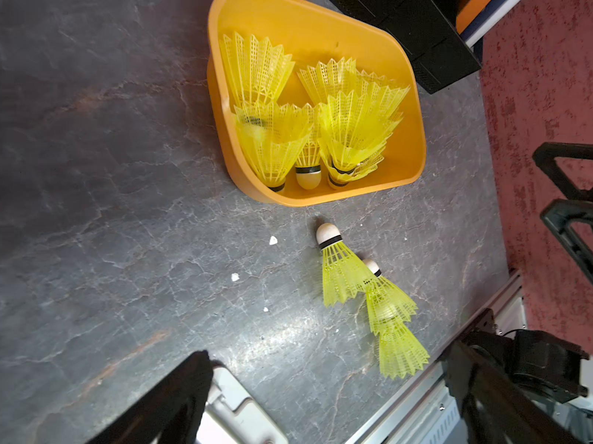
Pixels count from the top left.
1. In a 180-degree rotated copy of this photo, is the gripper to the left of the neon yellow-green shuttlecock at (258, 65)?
yes
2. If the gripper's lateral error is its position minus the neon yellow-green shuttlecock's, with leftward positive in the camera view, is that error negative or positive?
negative
